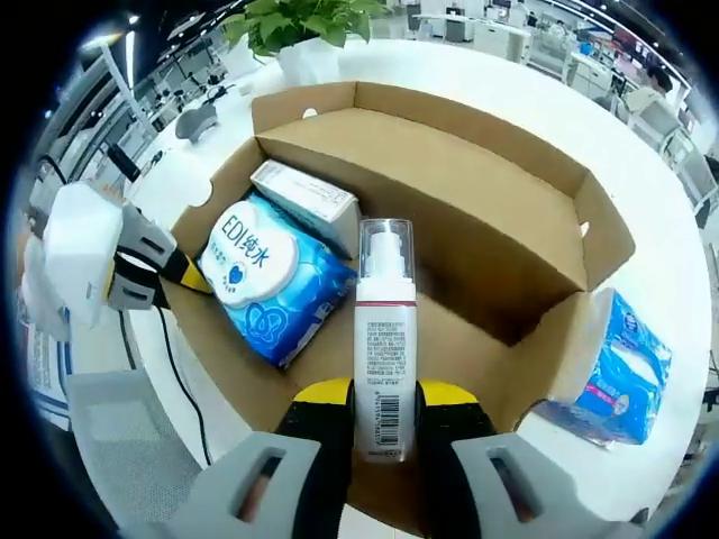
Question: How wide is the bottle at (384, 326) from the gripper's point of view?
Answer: It's about 2.7 centimetres across.

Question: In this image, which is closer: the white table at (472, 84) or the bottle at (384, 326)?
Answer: The bottle is closer to the camera.

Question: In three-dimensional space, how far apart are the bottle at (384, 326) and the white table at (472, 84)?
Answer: Roughly 52.1 centimetres.

